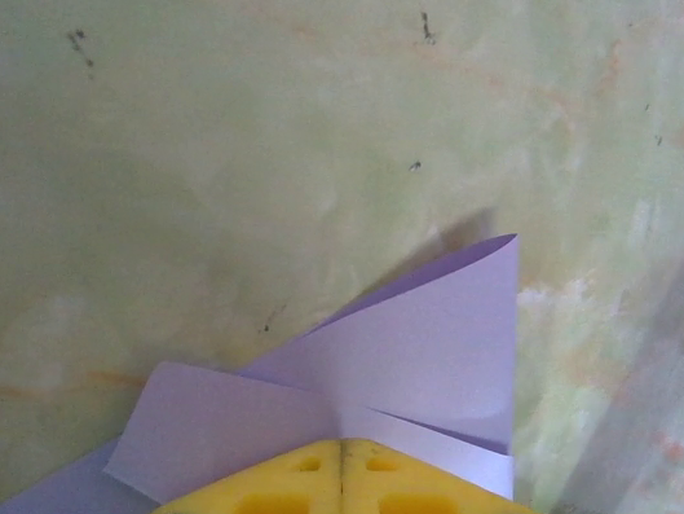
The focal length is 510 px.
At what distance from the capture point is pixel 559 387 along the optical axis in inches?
5.92

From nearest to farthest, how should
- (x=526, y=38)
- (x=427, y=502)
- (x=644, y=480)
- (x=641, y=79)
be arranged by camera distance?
(x=427, y=502)
(x=526, y=38)
(x=641, y=79)
(x=644, y=480)

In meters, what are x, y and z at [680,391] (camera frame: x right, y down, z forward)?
(0.163, 0.065, 0.242)

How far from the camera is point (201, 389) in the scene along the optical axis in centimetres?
7.1

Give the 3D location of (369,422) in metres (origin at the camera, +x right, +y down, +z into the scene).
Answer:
(0.005, 0.031, 0.095)

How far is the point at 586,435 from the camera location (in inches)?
6.91

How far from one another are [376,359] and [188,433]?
1.42 inches

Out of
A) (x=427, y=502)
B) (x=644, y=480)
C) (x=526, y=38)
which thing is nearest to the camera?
(x=427, y=502)

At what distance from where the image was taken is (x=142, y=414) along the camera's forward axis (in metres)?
0.066

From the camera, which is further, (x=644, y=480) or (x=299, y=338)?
(x=644, y=480)

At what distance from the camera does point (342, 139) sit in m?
0.077

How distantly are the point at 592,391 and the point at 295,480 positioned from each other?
0.133 meters

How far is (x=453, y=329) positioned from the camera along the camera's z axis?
0.105m

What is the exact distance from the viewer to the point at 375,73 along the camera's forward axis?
79mm

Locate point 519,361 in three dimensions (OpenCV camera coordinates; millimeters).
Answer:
(45, 27, 130)

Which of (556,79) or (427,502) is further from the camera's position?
(556,79)

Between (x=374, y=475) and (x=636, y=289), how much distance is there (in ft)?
0.452

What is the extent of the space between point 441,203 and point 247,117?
0.142ft

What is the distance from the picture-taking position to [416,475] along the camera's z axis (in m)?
0.074

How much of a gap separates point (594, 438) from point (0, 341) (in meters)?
0.189

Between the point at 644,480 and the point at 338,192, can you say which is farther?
the point at 644,480

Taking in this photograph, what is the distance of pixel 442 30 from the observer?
8.6cm

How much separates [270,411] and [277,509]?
1.5 centimetres
